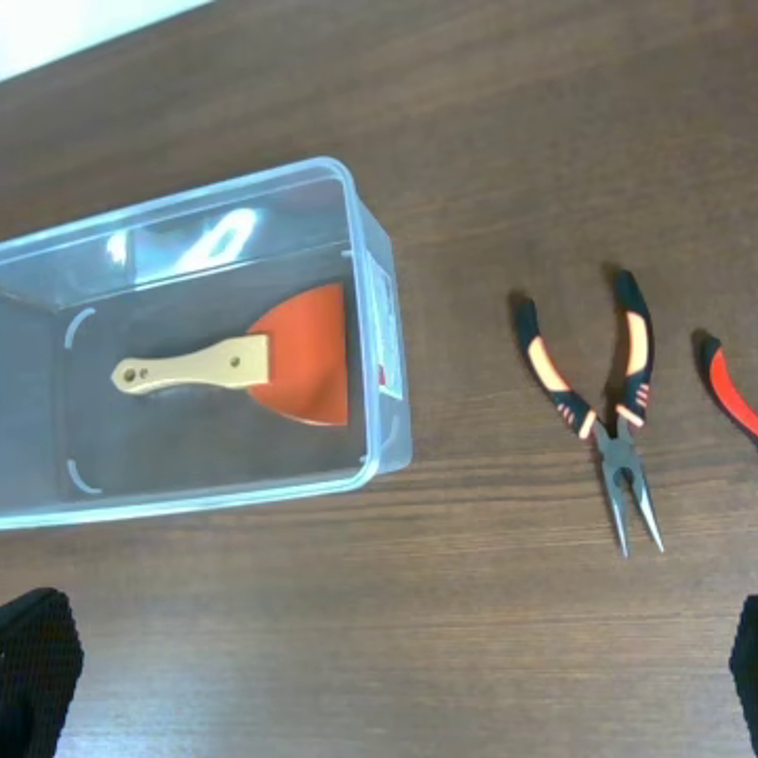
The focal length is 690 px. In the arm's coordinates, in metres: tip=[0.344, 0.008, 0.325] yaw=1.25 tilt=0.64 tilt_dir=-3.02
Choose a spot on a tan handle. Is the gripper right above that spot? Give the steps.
Tan handle: at (230, 365)
Where the gripper would land: (576, 513)
Offset right in the picture ≈ -0.230 m
Offset up in the picture ≈ 0.096 m
Picture right, in the arm's axes = (cos(yaw), sin(yaw)) = (cos(1.25), sin(1.25)) = (0.315, 0.949)
Picture up, in the arm's axes = (-sin(yaw), cos(yaw)) = (-0.949, 0.315)
Move = offset right × picture right + offset up × picture up = -0.230 × (0.315, 0.949) + 0.096 × (-0.949, 0.315) = (-0.164, -0.188) m
Goal = tip + move = (0.344, 0.008) + (-0.164, -0.188) = (0.180, -0.180) m
Distance to move = √((-0.164)² + (-0.188)²) = 0.249 m
Lined up (within 0.02 m)? 0.249 ≥ 0.02, so no
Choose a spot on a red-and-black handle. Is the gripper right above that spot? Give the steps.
Red-and-black handle: at (575, 411)
Where the gripper would land: (576, 513)
Offset right in the picture ≈ 0.002 m
Offset up in the picture ≈ 0.060 m
Picture right, in the arm's axes = (cos(yaw), sin(yaw)) = (cos(1.25), sin(1.25)) = (0.315, 0.949)
Picture up, in the arm's axes = (-sin(yaw), cos(yaw)) = (-0.949, 0.315)
Move = offset right × picture right + offset up × picture up = 0.002 × (0.315, 0.949) + 0.060 × (-0.949, 0.315) = (-0.056, 0.021) m
Goal = tip + move = (0.344, 0.008) + (-0.056, 0.021) = (0.288, 0.029) m
Distance to move = √((-0.056)² + 0.021²) = 0.060 m
Lined up (within 0.02 m)? 0.060 ≥ 0.02, so no
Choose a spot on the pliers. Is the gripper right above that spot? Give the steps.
Pliers: at (624, 466)
Where the gripper would land: (576, 513)
Offset right in the picture ≈ 0.029 m
Offset up in the picture ≈ 0.027 m
Picture right, in the arm's axes = (cos(yaw), sin(yaw)) = (cos(1.25), sin(1.25)) = (0.315, 0.949)
Picture up, in the arm's axes = (-sin(yaw), cos(yaw)) = (-0.949, 0.315)
Move = offset right × picture right + offset up × picture up = 0.029 × (0.315, 0.949) + 0.027 × (-0.949, 0.315) = (-0.016, 0.036) m
Goal = tip + move = (0.344, 0.008) + (-0.016, 0.036) = (0.328, 0.044) m
Distance to move = √((-0.016)² + 0.036²) = 0.039 m
Lined up (within 0.02 m)? 0.039 ≥ 0.02, so no
